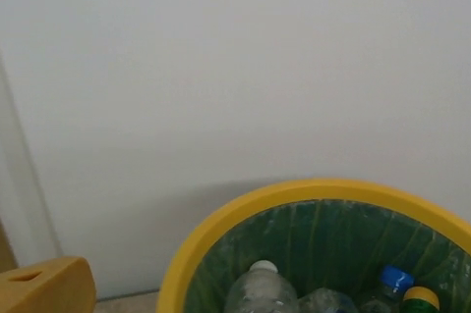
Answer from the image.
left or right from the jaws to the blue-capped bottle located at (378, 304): right
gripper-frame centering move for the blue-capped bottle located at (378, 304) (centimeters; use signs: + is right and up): [9.2, -23.2]
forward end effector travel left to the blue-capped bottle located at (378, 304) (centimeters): 18.0
